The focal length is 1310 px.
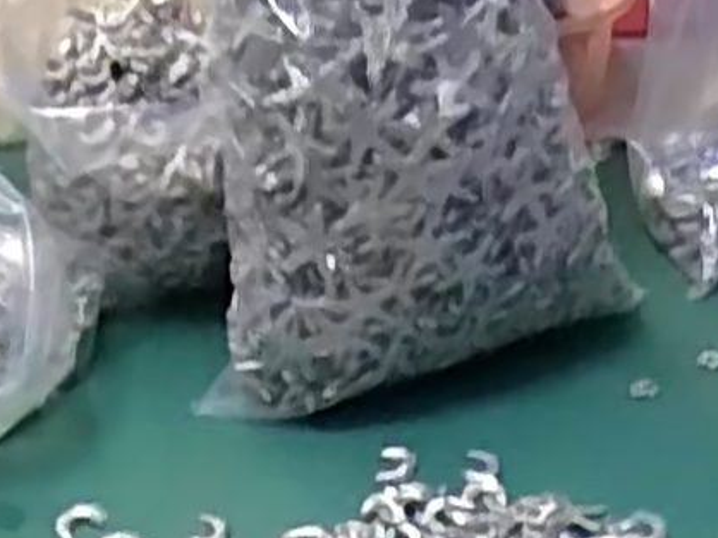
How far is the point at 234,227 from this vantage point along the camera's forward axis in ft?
1.69

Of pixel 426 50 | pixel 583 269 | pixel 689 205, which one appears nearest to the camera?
pixel 426 50

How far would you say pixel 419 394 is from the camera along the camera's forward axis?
541 millimetres

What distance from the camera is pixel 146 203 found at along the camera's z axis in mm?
571

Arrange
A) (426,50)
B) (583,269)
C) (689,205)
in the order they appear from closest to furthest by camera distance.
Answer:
(426,50), (583,269), (689,205)

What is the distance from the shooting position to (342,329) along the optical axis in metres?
0.50

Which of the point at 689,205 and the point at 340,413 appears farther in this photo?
the point at 689,205

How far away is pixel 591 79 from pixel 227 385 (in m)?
0.29

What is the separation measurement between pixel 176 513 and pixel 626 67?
1.455 ft

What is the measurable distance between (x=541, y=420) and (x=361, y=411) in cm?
7.3

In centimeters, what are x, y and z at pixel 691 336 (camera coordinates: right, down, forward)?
(14.5, 2.9, 56.8)

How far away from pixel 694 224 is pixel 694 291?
0.03m

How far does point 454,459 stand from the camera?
0.51 metres

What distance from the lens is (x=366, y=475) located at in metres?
0.50

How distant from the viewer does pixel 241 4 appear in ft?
1.63

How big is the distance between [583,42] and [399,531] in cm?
31.6

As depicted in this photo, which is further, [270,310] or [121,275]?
[121,275]

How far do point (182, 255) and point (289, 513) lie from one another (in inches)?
5.81

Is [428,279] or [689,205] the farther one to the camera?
[689,205]

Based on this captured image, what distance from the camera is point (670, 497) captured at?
0.48 meters

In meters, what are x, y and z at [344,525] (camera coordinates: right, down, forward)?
(-0.005, 0.093, 0.473)

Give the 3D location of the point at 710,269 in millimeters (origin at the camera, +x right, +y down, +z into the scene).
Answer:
(160, 0, 593)

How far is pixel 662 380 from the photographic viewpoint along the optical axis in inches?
21.39
